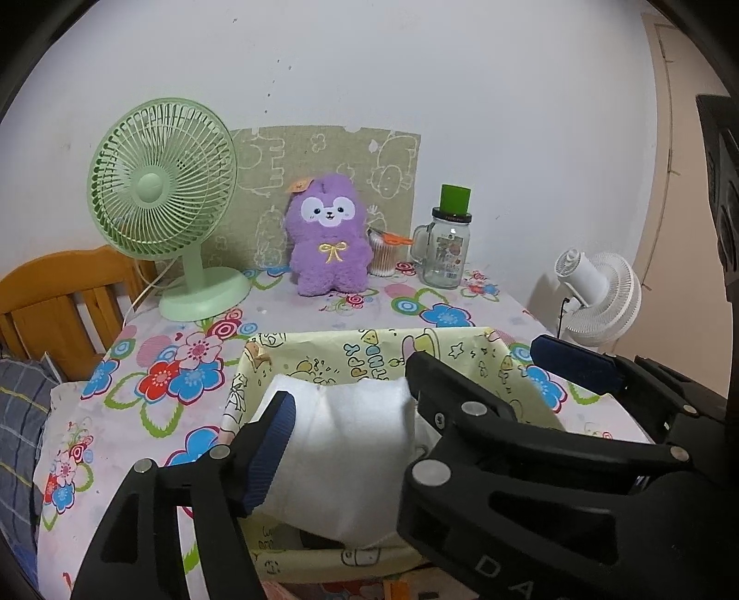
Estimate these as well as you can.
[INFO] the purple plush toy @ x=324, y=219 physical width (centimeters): 12
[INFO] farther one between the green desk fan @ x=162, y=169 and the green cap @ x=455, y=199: green cap
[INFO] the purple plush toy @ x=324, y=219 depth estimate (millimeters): 430
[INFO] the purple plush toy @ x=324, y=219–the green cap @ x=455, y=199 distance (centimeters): 22
